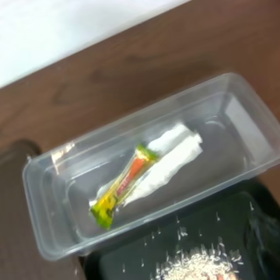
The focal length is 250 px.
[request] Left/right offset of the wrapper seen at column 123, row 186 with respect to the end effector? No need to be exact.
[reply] right by 8 millimetres
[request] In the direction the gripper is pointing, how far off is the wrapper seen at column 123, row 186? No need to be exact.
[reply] about 240 millimetres
